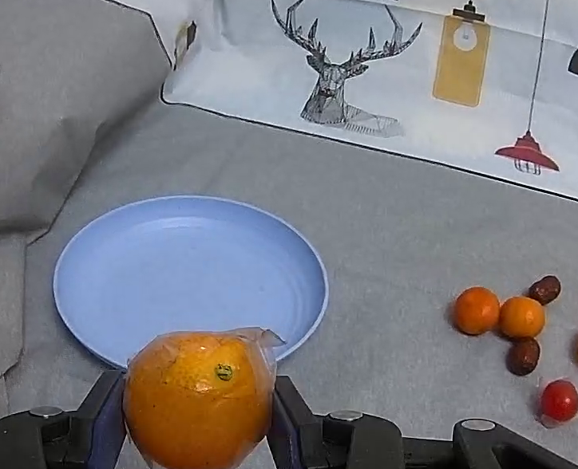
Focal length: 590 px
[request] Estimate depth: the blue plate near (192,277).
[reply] 0.444 meters
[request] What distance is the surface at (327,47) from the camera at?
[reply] 0.734 meters
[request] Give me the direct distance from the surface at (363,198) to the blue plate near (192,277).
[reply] 0.202 meters
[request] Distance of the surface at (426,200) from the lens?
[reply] 0.574 meters
